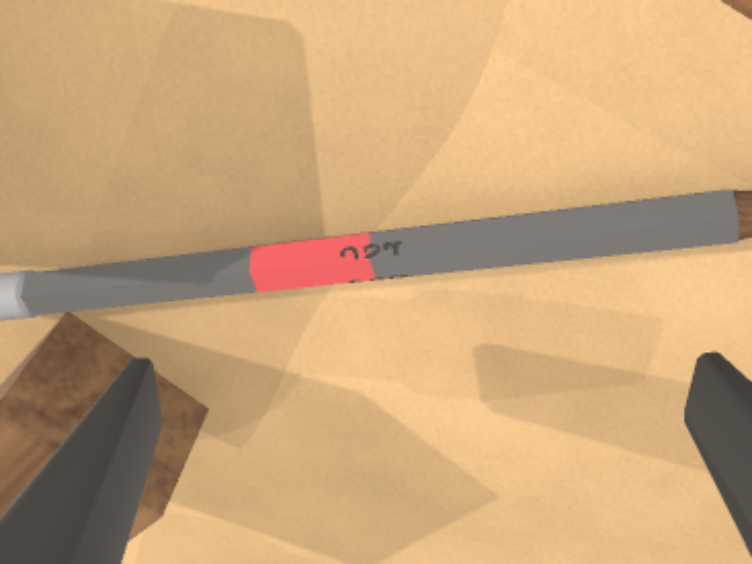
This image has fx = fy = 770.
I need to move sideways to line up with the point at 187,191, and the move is 3.8 centimetres to the left.
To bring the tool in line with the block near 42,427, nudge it left.
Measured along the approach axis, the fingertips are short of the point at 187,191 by 2.0 centimetres.
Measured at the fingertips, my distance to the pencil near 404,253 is 2.2 centimetres.
